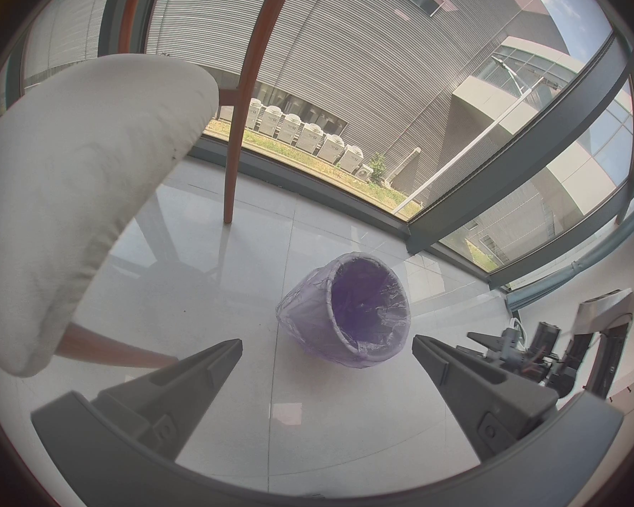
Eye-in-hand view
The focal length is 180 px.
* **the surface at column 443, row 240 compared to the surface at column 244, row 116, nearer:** the surface at column 244, row 116
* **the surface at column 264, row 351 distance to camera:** 42.6 cm
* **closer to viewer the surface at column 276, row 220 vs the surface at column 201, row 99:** the surface at column 201, row 99
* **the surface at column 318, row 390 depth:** 43.2 cm
